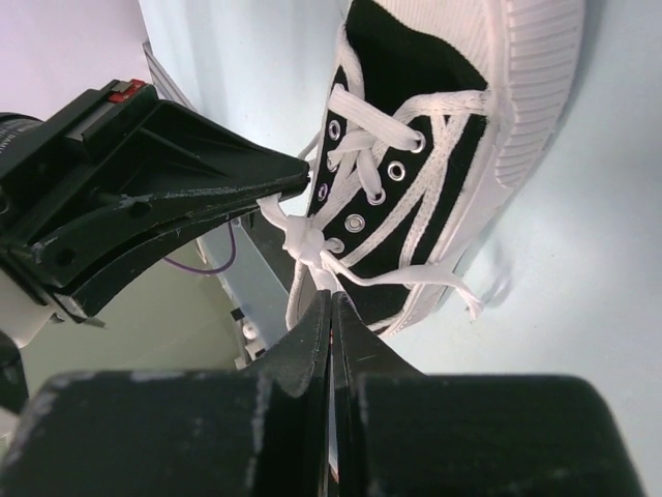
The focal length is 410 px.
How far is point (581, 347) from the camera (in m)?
0.188
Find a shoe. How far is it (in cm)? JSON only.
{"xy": [449, 92], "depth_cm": 14.0}
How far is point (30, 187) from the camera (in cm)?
15.7
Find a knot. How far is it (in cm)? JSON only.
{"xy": [304, 238], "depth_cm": 18.7}
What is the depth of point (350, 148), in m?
0.175
